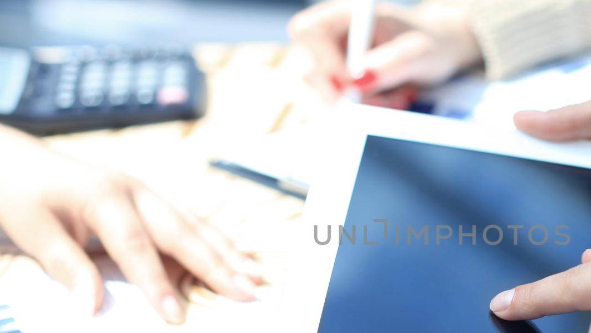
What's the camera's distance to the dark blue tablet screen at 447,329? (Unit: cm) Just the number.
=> 51.0
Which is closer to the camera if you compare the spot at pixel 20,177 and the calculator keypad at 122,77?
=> spot at pixel 20,177
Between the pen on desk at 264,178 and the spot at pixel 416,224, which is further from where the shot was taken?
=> pen on desk at 264,178
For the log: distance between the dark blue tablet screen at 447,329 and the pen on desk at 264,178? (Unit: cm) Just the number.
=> 21.7
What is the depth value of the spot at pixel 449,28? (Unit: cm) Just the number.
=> 77.3
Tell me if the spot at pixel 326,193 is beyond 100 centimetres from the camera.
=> No
